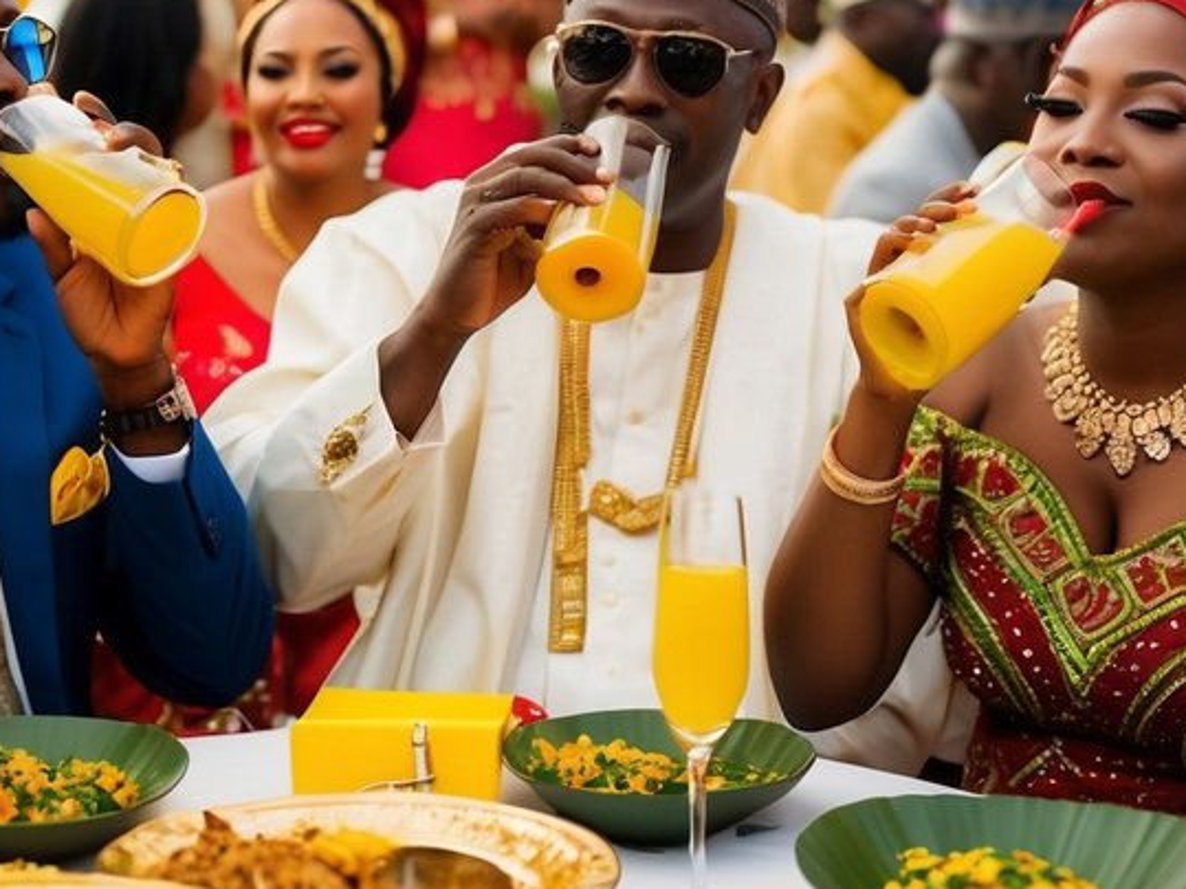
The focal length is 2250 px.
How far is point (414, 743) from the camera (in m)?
2.467
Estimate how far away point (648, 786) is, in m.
2.439
